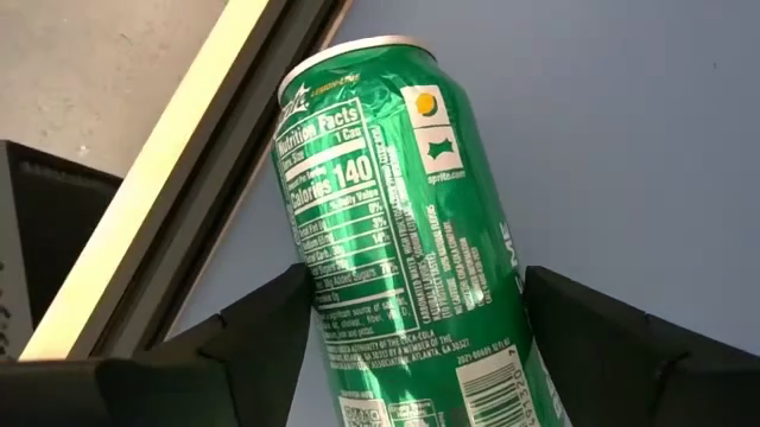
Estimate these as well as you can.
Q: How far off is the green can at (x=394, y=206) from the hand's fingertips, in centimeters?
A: The fingertips are 2.8 cm from the green can at (x=394, y=206).
